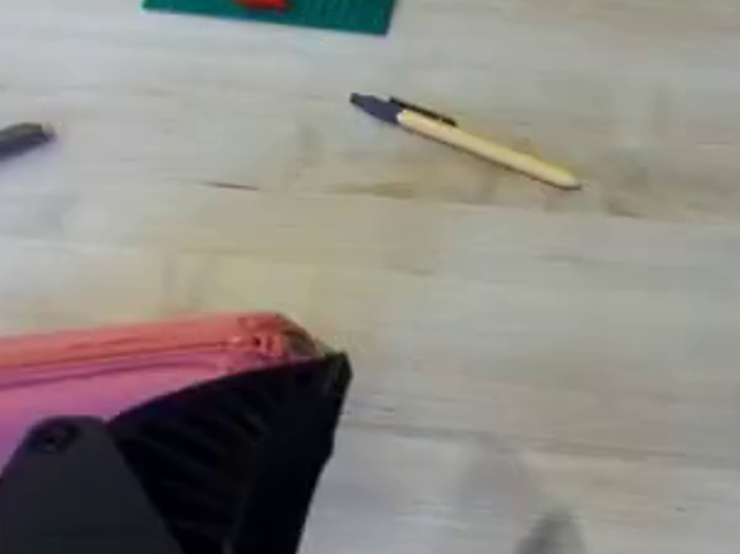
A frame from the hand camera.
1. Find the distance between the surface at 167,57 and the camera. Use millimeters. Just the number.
594
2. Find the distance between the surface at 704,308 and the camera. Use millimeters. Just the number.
454
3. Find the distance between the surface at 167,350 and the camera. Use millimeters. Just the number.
420
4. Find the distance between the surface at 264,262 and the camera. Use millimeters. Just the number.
521
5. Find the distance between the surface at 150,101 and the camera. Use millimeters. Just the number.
582
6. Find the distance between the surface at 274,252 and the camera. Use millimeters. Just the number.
522
